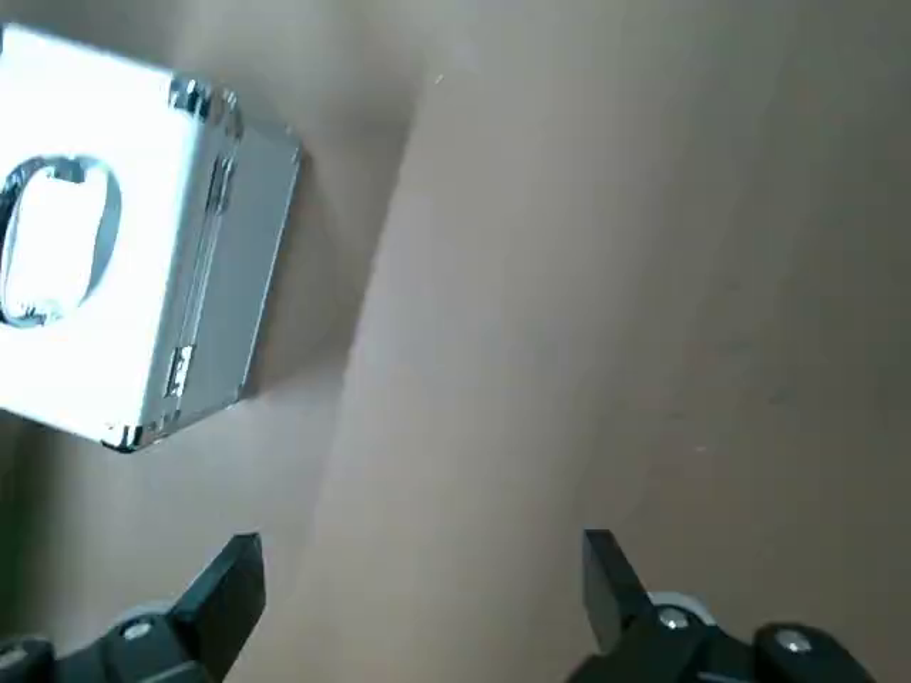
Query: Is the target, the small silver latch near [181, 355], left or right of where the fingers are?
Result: The answer is left.
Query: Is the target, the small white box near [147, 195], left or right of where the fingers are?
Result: The answer is left.
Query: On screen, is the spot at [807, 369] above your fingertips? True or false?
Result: True.
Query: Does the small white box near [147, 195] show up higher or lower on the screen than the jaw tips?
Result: In the picture, the small white box near [147, 195] appears higher than the jaw tips.
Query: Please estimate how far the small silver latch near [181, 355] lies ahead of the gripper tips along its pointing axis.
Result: About 0.233m, forward only.
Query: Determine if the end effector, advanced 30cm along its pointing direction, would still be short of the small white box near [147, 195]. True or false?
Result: false
